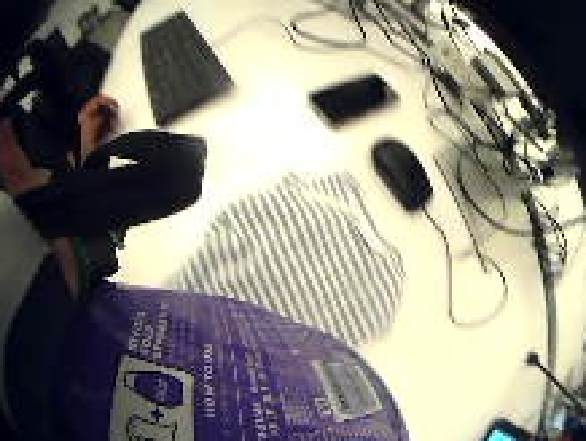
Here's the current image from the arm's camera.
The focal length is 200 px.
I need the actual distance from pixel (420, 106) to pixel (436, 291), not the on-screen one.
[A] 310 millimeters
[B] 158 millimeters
A
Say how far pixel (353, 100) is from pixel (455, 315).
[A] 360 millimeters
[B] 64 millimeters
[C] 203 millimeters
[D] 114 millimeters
A
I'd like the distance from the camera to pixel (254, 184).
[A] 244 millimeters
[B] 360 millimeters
A
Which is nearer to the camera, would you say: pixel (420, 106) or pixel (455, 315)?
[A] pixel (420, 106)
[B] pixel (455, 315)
B
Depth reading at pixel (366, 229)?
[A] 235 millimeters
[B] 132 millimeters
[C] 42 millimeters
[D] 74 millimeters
A
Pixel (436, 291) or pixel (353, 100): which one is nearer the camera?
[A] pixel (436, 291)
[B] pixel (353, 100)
A
